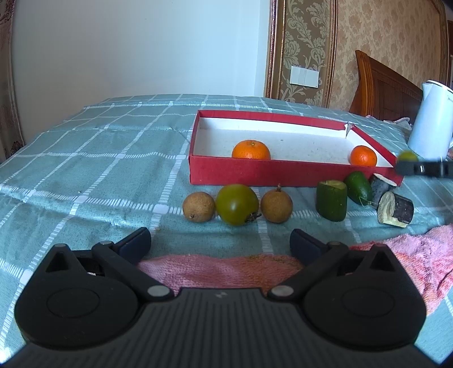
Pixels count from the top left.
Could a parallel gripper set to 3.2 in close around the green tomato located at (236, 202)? Yes
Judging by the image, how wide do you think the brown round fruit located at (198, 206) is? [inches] About 1.0 in.
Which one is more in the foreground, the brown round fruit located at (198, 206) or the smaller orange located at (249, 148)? The nearer one is the brown round fruit.
